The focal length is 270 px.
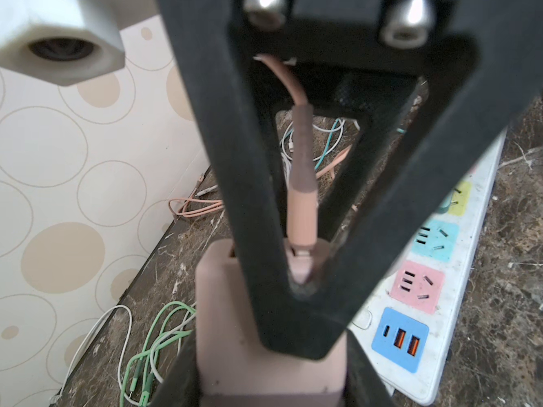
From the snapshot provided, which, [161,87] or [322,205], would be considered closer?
[322,205]

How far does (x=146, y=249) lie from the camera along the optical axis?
1.678 ft

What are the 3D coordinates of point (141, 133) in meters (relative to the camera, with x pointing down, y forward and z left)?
(-0.113, 0.461, 0.222)

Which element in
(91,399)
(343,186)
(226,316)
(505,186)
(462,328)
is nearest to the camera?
(226,316)

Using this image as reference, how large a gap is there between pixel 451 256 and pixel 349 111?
0.622ft

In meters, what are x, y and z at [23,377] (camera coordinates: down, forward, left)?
(0.241, 0.420, 0.370)

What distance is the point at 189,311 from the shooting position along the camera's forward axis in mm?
370

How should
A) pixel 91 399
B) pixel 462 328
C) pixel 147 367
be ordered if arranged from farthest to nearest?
pixel 91 399
pixel 147 367
pixel 462 328

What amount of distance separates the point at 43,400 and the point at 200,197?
14.95 inches

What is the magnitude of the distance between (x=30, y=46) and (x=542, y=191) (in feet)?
1.16

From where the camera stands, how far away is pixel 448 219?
242mm

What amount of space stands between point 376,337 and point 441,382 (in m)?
0.05

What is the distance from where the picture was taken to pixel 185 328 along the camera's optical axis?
1.207 feet

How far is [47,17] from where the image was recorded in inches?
2.67

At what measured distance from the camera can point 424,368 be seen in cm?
20.5

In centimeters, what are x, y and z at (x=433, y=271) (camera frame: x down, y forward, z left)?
(5.2, 23.1, -13.4)

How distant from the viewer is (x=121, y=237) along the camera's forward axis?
47.7 cm

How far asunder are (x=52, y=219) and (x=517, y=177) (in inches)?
22.59

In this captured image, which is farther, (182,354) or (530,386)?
(530,386)

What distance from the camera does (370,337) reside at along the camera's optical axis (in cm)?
23.2

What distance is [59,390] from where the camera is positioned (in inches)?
17.99

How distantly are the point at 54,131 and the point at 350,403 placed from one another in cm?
46.6

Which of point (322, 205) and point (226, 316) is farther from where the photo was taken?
point (322, 205)
